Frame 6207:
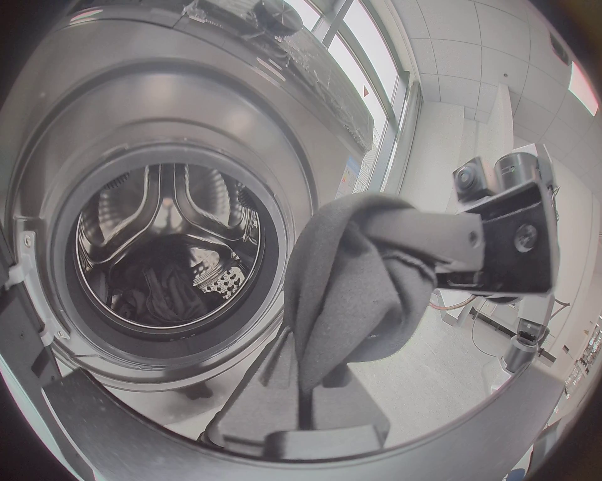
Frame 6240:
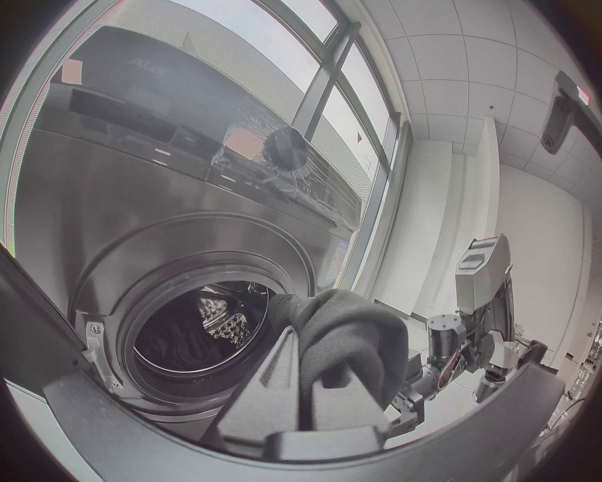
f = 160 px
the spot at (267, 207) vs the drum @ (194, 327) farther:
drum @ (194, 327)
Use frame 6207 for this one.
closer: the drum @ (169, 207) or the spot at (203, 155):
spot at (203, 155)
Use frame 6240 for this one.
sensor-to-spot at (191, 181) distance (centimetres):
13.6
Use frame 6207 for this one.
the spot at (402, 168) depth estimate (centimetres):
177.3
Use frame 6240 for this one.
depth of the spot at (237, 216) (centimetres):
18.7
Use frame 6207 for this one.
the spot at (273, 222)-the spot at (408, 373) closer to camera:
spot at (273, 222)
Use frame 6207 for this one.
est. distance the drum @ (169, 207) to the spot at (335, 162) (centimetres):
38.3
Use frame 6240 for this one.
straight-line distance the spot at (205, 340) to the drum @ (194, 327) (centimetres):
4.8
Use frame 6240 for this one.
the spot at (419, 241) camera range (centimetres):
193.1
